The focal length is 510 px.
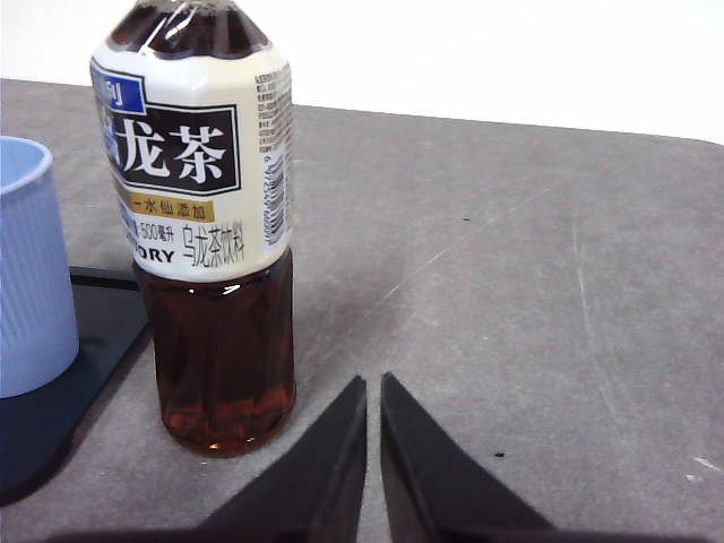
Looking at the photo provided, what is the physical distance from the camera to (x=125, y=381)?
268 millimetres

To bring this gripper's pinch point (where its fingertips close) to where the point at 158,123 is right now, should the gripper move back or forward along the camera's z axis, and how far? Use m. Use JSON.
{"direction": "forward", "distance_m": 0.027}

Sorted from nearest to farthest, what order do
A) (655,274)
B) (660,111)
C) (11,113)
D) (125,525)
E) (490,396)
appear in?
1. (125,525)
2. (490,396)
3. (655,274)
4. (11,113)
5. (660,111)

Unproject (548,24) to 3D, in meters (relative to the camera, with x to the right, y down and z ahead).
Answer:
(0.211, -0.293, 0.611)

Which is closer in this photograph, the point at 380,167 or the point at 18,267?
the point at 18,267

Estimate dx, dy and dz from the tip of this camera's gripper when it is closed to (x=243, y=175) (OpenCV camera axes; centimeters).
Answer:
(-4.2, -6.0, 4.2)

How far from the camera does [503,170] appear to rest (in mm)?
546

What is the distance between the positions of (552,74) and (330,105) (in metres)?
0.285

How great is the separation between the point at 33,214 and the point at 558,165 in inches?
19.87

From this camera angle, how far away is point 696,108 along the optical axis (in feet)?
2.156

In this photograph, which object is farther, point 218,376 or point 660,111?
point 660,111

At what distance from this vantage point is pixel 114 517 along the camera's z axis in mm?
208

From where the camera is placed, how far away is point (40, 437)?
23.1 cm

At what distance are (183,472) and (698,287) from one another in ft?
1.219

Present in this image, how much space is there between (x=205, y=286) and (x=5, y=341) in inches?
4.65

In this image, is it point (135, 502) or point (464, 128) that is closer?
point (135, 502)

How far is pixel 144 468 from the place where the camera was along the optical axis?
227 mm

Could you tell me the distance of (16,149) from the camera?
246 mm

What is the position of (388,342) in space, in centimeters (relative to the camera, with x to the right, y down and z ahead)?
(1.1, 4.4, 30.8)

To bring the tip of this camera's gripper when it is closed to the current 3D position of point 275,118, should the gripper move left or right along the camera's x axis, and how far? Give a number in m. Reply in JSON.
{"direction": "left", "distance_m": 0.032}

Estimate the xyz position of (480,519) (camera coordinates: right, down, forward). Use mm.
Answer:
(14, 33, 68)

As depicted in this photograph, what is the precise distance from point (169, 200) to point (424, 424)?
114 mm

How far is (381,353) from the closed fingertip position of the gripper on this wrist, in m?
0.178

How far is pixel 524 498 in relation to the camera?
23.0cm

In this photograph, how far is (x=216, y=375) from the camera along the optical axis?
0.686ft

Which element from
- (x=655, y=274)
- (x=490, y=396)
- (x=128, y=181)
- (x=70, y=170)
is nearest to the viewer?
(x=128, y=181)

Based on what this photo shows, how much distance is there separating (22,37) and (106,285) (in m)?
0.520
